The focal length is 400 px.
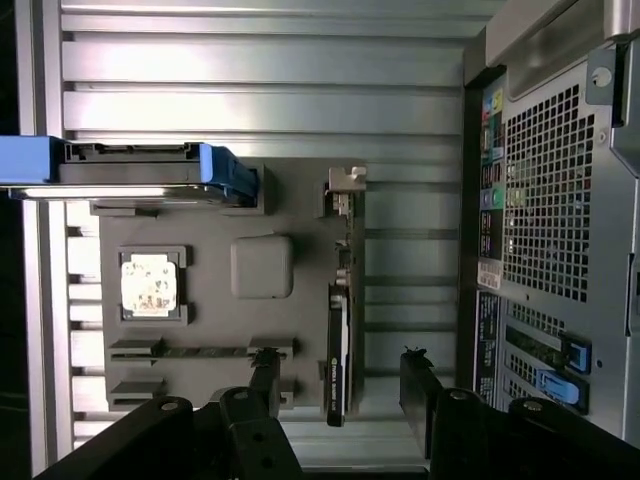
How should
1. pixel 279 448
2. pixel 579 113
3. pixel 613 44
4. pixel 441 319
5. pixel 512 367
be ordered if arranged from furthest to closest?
pixel 441 319
pixel 512 367
pixel 579 113
pixel 613 44
pixel 279 448

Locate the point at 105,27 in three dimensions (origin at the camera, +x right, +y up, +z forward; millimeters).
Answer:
(-177, 180, 322)

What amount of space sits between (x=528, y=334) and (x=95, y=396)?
353mm

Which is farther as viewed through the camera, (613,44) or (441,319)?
(441,319)

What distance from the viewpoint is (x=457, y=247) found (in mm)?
332

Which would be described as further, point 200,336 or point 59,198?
point 200,336

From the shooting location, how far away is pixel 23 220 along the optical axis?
35.1 cm

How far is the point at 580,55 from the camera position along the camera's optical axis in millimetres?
199

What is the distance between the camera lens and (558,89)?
216 mm

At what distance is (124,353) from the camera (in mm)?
304

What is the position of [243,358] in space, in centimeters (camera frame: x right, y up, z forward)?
(-5.8, -8.8, 30.5)

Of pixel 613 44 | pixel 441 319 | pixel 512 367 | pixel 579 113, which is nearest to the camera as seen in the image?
pixel 613 44

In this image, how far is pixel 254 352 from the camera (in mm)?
306

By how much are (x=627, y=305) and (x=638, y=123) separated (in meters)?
0.083

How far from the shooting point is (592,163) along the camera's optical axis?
189 millimetres

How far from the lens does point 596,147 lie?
0.611 feet

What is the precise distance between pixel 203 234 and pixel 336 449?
0.711 feet

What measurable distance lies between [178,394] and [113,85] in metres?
0.265

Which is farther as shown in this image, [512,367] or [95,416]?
[95,416]

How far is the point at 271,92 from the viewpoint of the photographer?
324 mm

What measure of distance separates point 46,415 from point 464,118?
43.2 cm

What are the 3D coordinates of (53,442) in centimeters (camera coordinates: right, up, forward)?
(-23.1, -17.2, 33.9)

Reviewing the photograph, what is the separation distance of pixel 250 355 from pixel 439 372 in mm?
162
